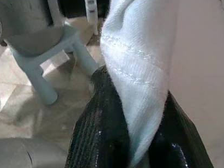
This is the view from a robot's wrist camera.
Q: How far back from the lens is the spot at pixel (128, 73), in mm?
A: 61 mm
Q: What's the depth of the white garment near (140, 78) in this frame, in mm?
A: 59 mm
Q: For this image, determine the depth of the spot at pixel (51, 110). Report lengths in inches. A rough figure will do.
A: 41 in
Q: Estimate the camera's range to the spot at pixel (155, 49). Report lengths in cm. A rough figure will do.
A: 6 cm
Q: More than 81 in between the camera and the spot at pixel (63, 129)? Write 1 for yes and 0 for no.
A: 0
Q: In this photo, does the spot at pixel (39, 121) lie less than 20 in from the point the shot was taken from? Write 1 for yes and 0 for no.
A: 0
